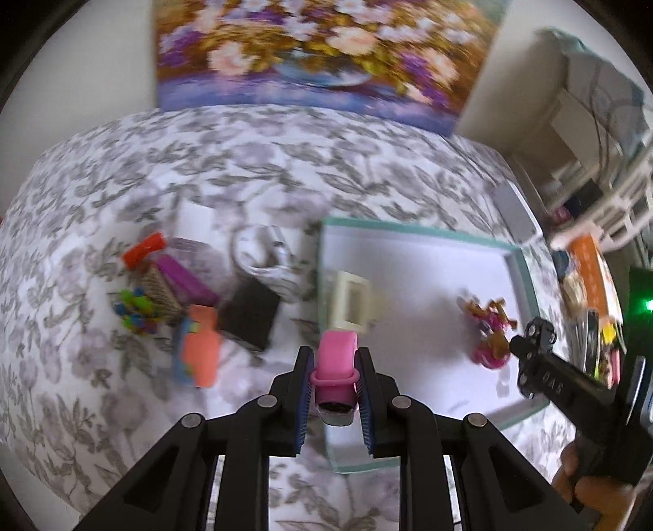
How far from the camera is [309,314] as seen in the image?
0.23 m

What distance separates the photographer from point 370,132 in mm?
355

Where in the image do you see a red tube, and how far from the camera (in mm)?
(144, 249), 200 mm

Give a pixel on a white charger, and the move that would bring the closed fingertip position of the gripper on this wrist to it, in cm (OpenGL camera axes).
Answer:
(195, 217), offset (-13.2, 10.3, -8.2)

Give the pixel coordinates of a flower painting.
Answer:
(318, 53)

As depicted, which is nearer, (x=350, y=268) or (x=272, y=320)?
(x=272, y=320)

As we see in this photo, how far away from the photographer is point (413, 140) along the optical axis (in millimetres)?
372

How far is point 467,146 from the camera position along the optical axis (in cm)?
41.5

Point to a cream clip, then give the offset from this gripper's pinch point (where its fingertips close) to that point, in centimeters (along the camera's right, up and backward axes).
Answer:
(352,303), offset (1.9, 2.1, -8.1)

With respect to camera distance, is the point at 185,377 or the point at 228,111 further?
the point at 228,111

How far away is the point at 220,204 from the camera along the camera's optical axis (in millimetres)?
255

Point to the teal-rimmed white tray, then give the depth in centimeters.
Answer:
(412, 233), 26.3 centimeters

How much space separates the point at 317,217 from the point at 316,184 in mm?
54

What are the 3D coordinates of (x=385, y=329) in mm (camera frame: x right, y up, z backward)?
(53, -41, -234)

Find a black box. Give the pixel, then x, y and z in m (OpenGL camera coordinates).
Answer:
(251, 313), at (-0.061, -0.020, -0.188)

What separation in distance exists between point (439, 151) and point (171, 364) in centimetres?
50.1

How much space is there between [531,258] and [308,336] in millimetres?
393

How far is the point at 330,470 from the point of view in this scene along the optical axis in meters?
0.18

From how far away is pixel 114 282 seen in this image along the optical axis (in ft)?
0.65

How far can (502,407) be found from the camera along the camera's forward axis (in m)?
0.22

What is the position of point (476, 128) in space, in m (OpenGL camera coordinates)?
(0.346, 0.377, -0.435)

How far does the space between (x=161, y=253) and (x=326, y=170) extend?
0.22 meters

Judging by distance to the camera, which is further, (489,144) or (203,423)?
(489,144)
